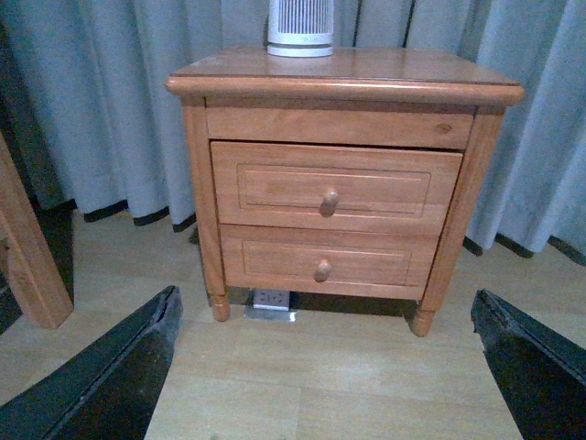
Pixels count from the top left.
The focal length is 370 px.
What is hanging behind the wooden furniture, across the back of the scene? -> Those are blue-grey curtains.
Is pixel column 245, row 160 nearer than 27 centimetres to the camera or not? Return a boolean. -> false
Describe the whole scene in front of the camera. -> A wooden cabinet with drawers and round knobs stands on a pale, shiny floor in front of long blue-grey curtains. A white cylindrical object with a ridged side sits on top of it, only partly in view. Dark gripper fingers show at the lower left and lower right.
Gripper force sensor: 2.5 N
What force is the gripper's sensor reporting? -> The gripper's force sensor reads 2.5 N.
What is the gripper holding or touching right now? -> Nothing; it's empty.
